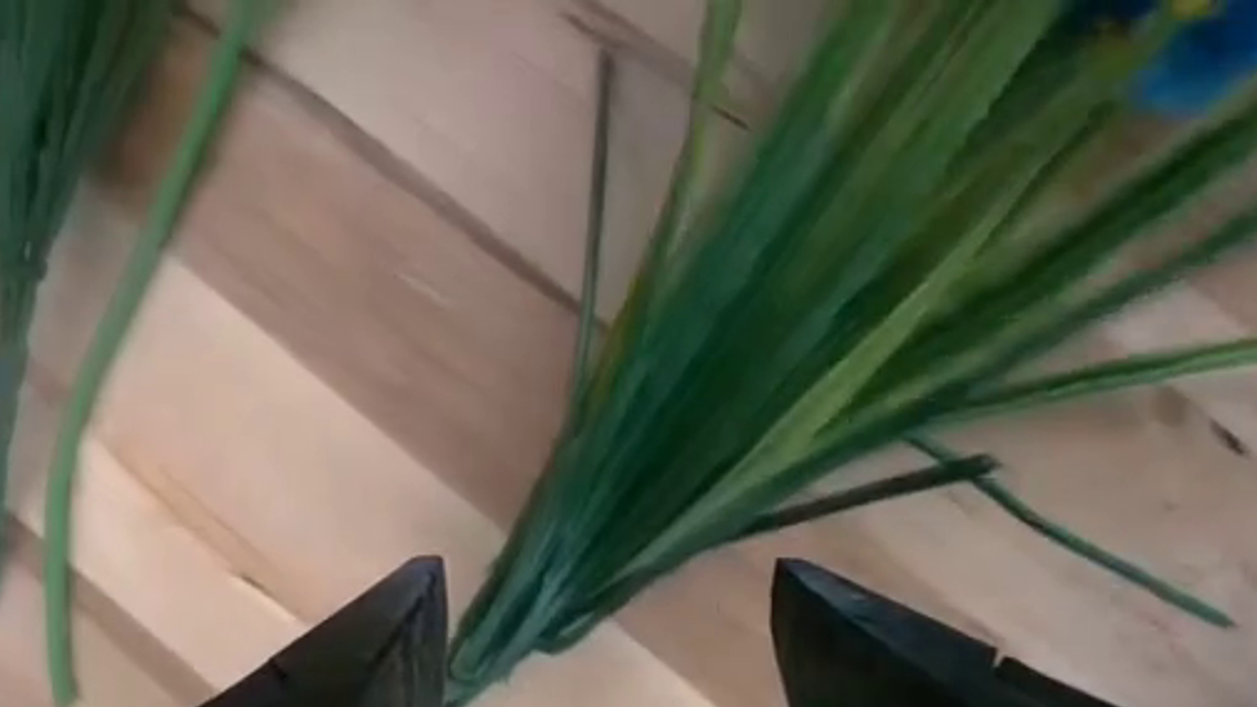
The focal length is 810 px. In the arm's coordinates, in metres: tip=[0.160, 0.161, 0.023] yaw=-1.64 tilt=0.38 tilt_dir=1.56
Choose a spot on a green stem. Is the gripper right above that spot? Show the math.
Green stem: at (58, 598)
Going straight down, the gripper lands at: (642, 553)
Gap right in the image: about -0.151 m
Gap up in the image: about -0.052 m
Image right, in the arm's axes = (cos(yaw), sin(yaw)) = (cos(-1.64), sin(-1.64)) = (-0.069, -0.998)
Image up, in the arm's axes = (-sin(yaw), cos(yaw)) = (0.998, -0.069)
Move = gap right * image right + gap up * image up = -0.151 * (-0.069, -0.998) + (-0.052) * (0.998, -0.069) = (-0.041, 0.154) m
New position = tip + move = (0.160, 0.161) + (-0.041, 0.154) = (0.119, 0.315) m
Distance to move = sqrt((-0.041)^2 + 0.154^2) = 0.159 m
Lined up (within 0.02 m)? 0.159 >= 0.02, so no
